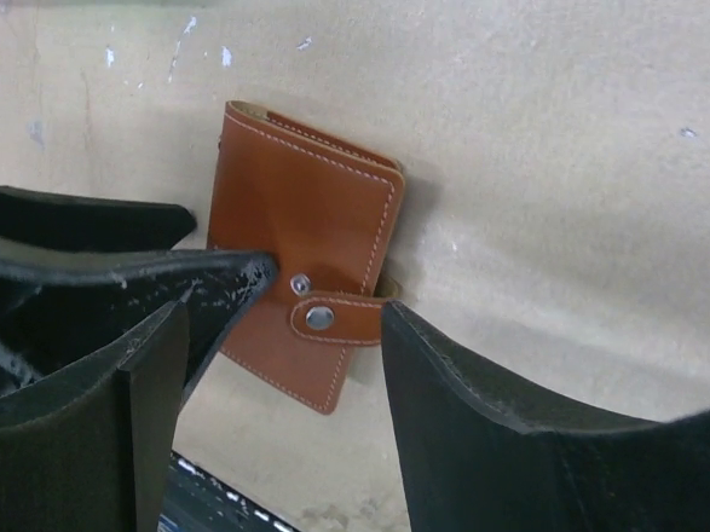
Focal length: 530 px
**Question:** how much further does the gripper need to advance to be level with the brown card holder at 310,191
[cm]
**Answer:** about 4.9 cm

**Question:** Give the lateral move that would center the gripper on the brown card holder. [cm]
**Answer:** 0.9 cm right

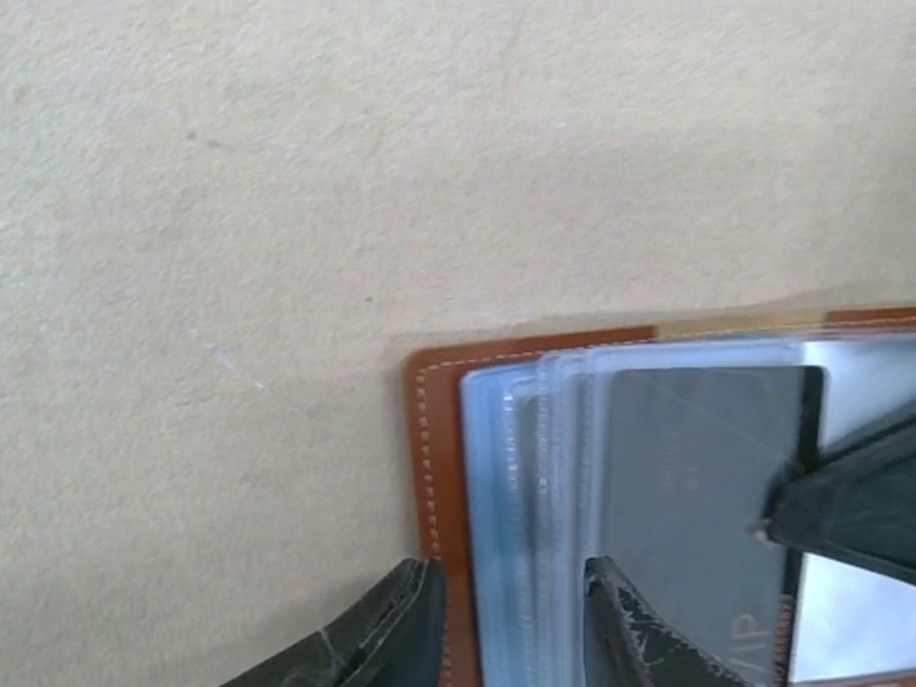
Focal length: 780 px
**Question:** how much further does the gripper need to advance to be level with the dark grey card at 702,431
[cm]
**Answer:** about 3.8 cm

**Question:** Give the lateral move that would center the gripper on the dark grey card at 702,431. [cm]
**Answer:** 4.1 cm right

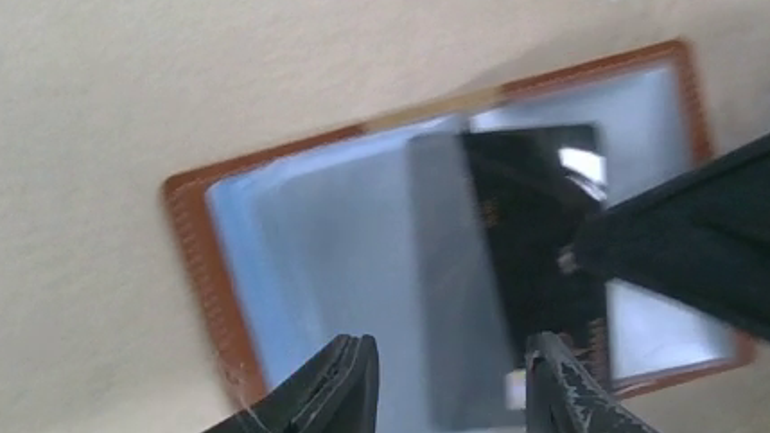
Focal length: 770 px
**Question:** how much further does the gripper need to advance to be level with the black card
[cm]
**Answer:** about 7.5 cm

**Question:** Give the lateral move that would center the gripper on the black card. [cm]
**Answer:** 2.1 cm right

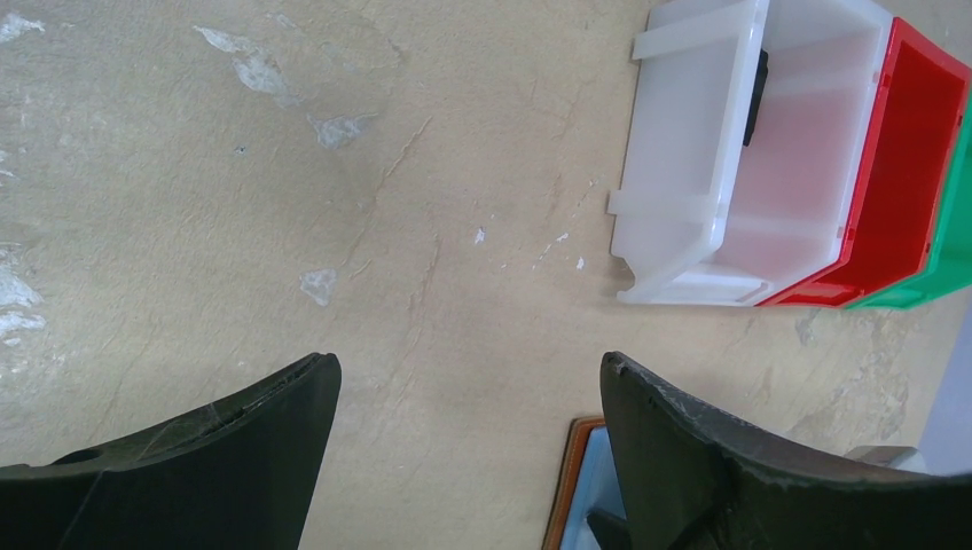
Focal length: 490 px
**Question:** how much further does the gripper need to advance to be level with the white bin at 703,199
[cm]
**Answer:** about 10.8 cm

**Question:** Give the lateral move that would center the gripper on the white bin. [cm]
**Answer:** 11.0 cm right

